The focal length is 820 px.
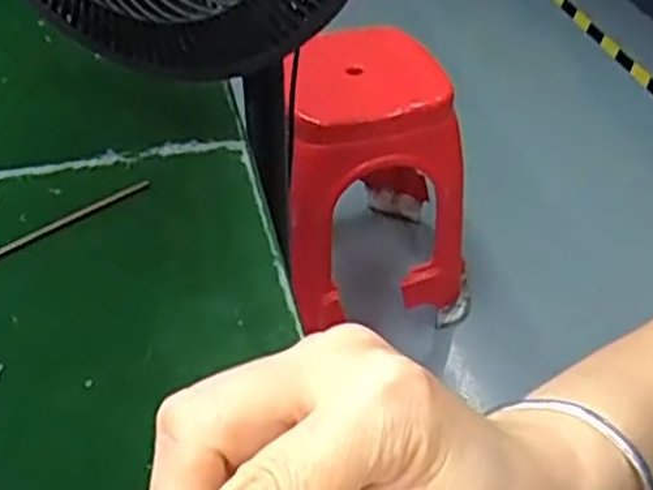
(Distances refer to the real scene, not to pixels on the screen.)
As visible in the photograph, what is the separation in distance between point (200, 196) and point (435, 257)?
867mm

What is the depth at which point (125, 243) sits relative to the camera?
520 millimetres

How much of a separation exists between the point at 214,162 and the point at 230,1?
11.4cm

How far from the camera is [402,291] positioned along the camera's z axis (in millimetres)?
1416

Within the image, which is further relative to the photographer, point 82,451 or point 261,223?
point 261,223

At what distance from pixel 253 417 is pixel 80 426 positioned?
0.267m

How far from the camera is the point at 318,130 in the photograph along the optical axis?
1.238m

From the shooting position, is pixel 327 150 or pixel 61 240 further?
pixel 327 150

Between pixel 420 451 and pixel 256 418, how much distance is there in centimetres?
3.7

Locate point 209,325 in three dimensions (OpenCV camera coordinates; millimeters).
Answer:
(-67, 46, 468)

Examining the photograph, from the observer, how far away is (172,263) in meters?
0.509

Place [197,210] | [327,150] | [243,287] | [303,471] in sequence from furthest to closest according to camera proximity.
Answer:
[327,150] > [197,210] > [243,287] > [303,471]

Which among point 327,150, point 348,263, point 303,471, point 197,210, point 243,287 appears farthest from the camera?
point 348,263

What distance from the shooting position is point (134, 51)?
591 millimetres

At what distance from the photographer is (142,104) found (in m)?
0.637

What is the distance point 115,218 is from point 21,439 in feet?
0.562

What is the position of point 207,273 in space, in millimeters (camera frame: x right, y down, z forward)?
(-72, 17, 502)

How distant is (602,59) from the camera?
88.85 inches

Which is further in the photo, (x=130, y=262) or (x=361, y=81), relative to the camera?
(x=361, y=81)

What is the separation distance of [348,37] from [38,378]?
96.7 centimetres

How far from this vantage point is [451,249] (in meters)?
1.401

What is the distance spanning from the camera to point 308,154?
1224 millimetres

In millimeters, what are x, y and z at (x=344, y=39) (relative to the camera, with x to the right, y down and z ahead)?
(29, -324, 1299)
